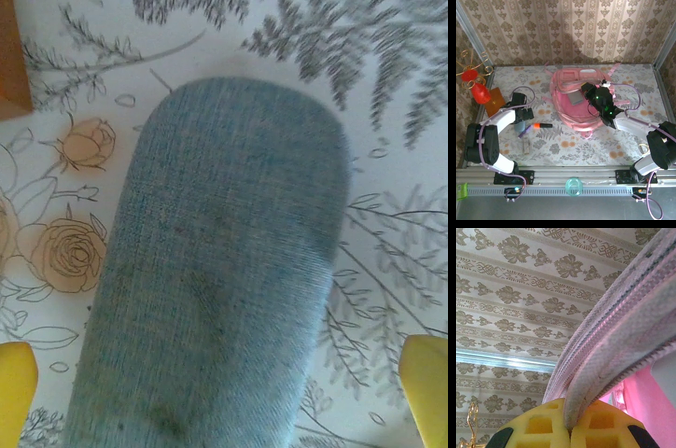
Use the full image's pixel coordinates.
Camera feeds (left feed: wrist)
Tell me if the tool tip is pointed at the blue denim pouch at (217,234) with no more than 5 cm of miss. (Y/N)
Y
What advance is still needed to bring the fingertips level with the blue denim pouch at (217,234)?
0.4 in from the fingertips.
